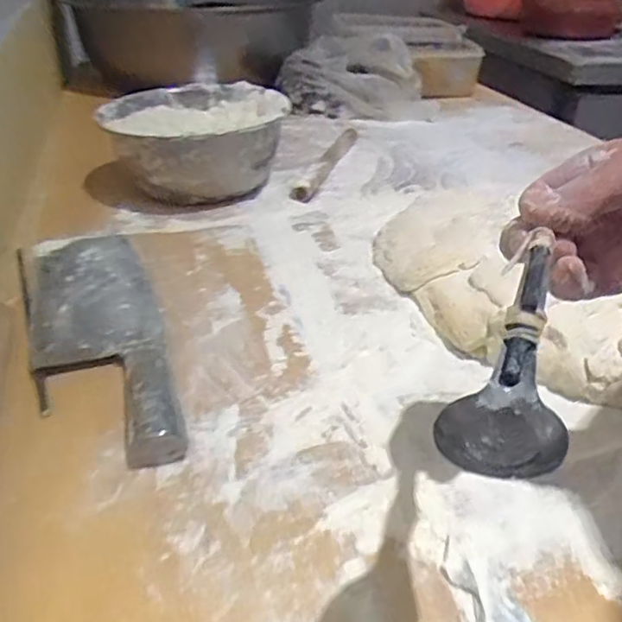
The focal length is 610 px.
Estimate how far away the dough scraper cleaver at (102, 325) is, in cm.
45.8
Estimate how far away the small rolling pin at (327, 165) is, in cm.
77.1
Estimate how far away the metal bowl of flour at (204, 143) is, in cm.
70.6
